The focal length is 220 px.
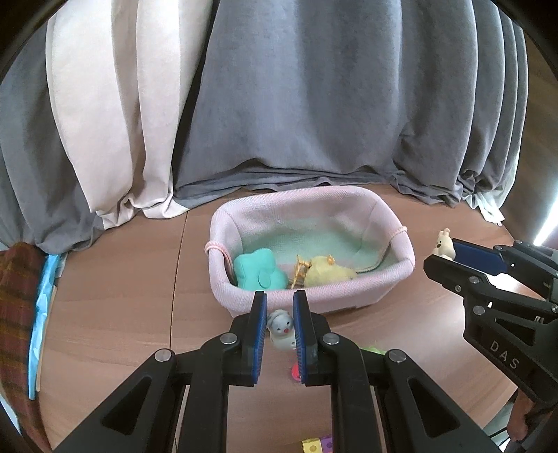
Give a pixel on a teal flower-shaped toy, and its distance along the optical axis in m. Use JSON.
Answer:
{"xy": [258, 272], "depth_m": 0.256}

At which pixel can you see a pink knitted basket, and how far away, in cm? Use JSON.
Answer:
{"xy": [314, 194], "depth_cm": 28.1}

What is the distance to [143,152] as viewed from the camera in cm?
33.7

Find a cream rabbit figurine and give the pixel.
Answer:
[445,244]

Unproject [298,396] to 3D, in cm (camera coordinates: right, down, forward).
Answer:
(2.3, 19.3, 20.6)

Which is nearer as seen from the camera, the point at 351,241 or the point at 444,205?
the point at 351,241

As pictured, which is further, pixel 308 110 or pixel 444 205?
pixel 444 205

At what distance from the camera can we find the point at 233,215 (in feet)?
0.865

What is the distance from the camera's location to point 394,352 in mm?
66

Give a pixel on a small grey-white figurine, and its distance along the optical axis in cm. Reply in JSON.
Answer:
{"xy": [280, 328], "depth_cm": 11.8}

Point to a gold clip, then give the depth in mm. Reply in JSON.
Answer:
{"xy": [299, 272], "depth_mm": 263}

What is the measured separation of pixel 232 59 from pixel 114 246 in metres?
0.440

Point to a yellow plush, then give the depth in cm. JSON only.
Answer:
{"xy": [330, 272], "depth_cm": 23.7}

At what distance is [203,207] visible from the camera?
17.78 inches

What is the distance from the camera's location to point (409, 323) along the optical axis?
26.3 cm

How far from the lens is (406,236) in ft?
0.764

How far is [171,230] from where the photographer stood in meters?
0.401

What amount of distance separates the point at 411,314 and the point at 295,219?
0.236m

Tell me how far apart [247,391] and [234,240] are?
19.3 cm

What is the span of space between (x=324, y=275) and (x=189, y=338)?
20.3 cm

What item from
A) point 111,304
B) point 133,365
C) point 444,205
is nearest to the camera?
point 133,365

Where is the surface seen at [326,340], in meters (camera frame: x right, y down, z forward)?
(0.019, 0.042, 0.077)

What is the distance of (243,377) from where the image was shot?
0.210 feet
